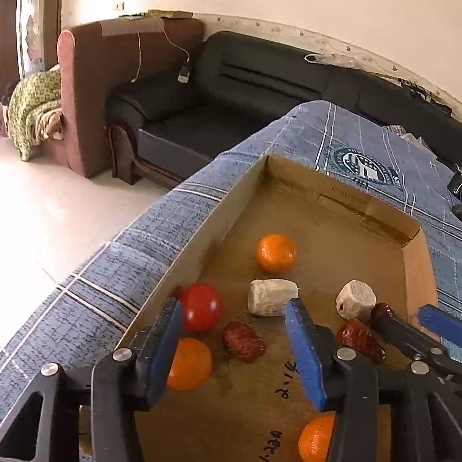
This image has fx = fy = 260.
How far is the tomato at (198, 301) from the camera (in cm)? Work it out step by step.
Physical size: about 3.2 cm
Opposite edges: (193, 283), (207, 331)
Apparent size = sqrt((207 - 193)^2 + (331 - 283)^2) = 50 px
Distance = focal length * physical size / apparent size = 260 * 3.2 / 50 = 16.6 cm
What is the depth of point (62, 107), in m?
1.038
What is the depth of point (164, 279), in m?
0.150
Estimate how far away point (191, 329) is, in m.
0.152
